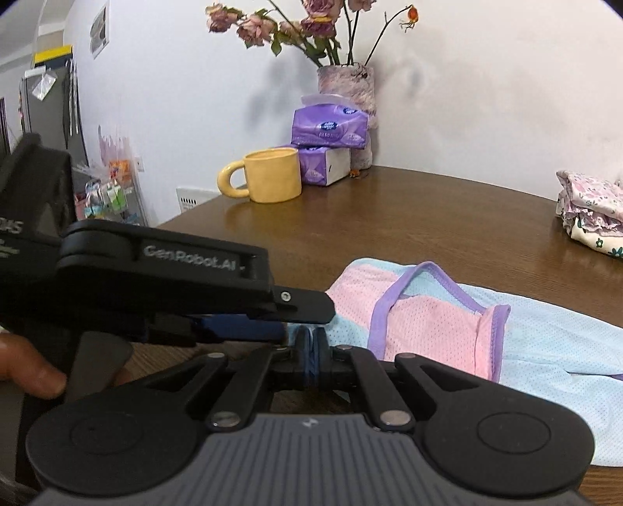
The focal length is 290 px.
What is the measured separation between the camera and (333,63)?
514 mm

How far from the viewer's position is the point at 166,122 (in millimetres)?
1080

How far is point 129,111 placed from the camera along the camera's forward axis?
3.997ft

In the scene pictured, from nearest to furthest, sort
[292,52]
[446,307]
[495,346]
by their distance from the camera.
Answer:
[495,346]
[446,307]
[292,52]

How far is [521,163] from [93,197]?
2012mm

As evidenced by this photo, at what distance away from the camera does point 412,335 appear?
185 mm

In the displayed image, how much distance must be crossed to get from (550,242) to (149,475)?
0.469 m

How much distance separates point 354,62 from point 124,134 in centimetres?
152.5

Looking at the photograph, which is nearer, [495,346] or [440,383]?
[440,383]

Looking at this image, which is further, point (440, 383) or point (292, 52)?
point (292, 52)

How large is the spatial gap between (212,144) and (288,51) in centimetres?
47.8

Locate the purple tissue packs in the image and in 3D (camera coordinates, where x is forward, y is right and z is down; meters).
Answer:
(330, 127), at (0.472, 0.033, -0.239)

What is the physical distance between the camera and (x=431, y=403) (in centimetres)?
6.1

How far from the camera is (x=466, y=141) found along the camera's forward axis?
1.786ft

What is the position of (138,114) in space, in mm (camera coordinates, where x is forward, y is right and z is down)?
(1179, -903, -777)

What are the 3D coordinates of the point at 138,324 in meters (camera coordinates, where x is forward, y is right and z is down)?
(0.116, -0.081, 0.029)

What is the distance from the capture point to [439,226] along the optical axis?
36.3 centimetres

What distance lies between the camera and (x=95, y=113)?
150.4 cm
